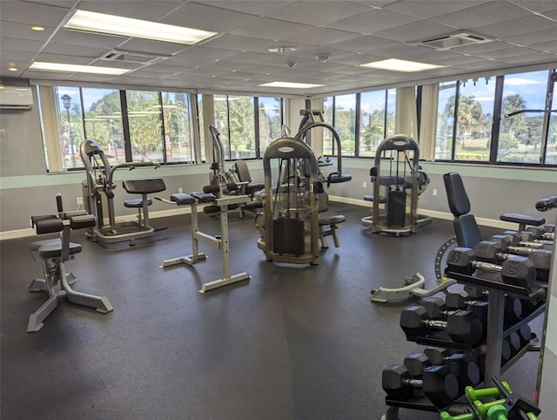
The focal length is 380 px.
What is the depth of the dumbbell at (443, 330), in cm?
176.6
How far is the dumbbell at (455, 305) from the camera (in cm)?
192.8
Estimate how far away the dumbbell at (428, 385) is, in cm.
175.2
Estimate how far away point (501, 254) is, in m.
1.62
